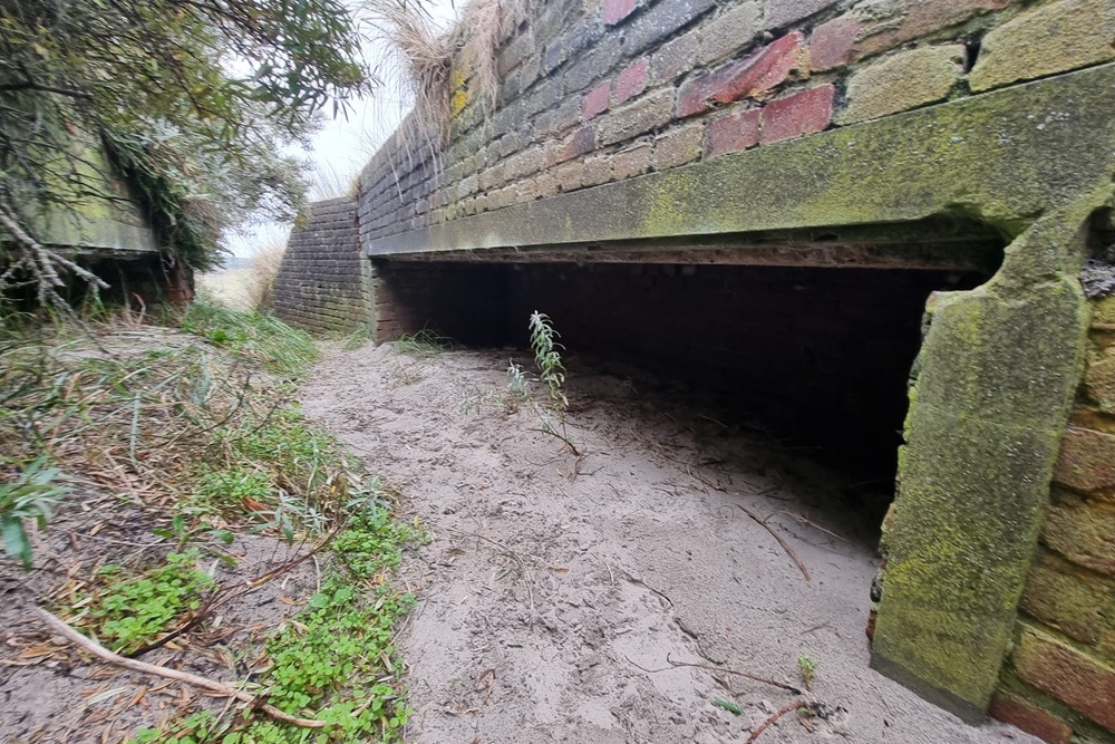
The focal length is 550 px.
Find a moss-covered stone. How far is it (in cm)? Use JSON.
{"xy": [980, 465], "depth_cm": 56.4}
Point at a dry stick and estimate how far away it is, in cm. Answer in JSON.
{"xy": [170, 673], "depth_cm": 68.7}
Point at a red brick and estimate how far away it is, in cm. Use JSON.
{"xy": [747, 76], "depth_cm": 71.3}
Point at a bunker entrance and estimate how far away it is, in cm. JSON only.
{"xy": [717, 334], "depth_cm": 188.7}
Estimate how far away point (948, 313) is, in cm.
57.9
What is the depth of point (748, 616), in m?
0.790
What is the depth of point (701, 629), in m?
0.778
